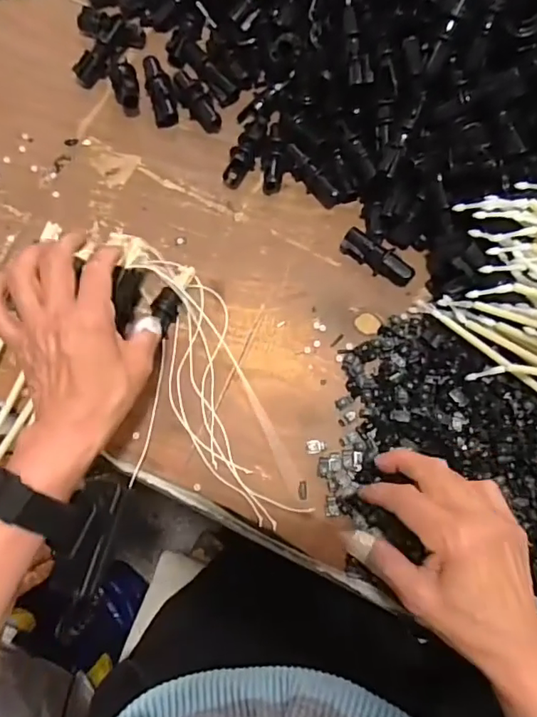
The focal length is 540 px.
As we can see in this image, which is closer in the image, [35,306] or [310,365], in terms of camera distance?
[35,306]

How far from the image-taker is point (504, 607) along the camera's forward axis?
29.0 centimetres

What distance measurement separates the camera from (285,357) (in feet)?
1.47

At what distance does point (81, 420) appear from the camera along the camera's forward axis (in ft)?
1.08

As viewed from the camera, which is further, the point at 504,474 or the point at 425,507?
the point at 504,474

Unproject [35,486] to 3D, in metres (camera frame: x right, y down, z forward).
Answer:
(-0.133, 0.073, 0.306)

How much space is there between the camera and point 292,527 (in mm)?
404

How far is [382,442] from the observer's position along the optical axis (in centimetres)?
41.6

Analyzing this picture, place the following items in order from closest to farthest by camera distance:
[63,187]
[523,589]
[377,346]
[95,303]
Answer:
[523,589], [95,303], [377,346], [63,187]

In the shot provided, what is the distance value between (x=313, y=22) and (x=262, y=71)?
7.0cm

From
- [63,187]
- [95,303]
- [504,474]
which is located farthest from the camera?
[63,187]

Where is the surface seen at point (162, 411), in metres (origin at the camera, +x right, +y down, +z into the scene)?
(-0.086, 0.043, 0.434)

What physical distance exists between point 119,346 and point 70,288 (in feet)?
0.16

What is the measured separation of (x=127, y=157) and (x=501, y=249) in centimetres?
34.0

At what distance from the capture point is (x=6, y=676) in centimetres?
60.2

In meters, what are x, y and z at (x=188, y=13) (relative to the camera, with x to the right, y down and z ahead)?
(-0.077, -0.331, 0.515)

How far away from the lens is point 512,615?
0.29 m

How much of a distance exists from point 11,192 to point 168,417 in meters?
0.26

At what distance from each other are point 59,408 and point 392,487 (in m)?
0.21

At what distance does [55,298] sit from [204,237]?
0.17 meters

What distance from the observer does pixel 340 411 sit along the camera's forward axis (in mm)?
431

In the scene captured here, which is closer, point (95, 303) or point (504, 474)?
point (95, 303)

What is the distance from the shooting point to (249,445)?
0.43 m
